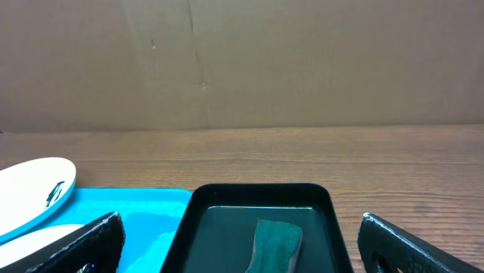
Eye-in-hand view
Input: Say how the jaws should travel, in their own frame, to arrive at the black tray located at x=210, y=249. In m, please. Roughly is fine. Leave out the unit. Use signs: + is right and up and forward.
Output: -0.04, -0.18, 0.15
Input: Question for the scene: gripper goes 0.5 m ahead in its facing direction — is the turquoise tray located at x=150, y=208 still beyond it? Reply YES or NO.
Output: NO.
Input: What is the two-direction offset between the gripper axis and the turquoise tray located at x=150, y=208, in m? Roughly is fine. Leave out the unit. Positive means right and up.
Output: -0.14, -0.19
